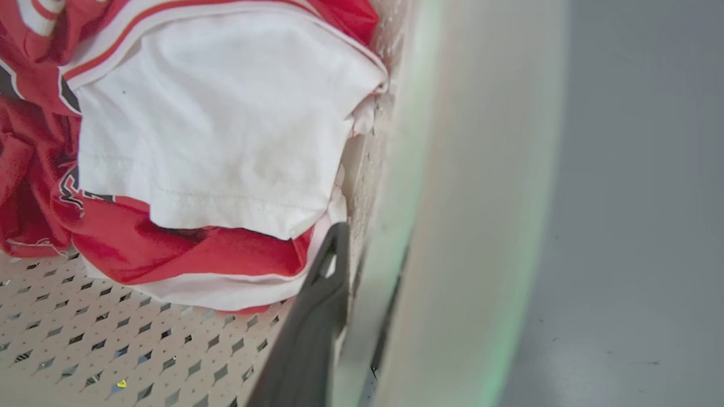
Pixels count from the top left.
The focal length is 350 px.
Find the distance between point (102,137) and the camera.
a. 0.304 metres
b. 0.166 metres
b.
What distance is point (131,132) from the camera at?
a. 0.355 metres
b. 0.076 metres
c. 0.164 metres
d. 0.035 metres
c.
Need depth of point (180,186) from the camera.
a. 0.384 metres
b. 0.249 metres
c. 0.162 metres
c.
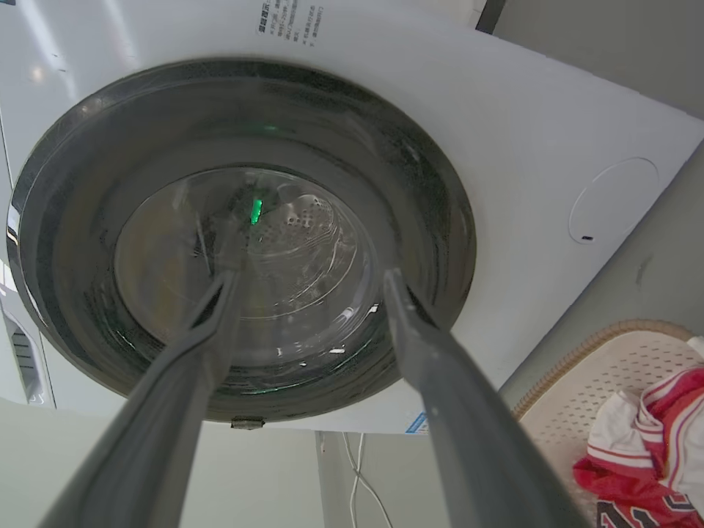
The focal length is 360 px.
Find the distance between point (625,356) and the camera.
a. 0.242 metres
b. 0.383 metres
b.
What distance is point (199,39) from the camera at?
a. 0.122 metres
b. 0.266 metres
b.
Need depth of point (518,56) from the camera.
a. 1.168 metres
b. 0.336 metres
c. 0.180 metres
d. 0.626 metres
b.
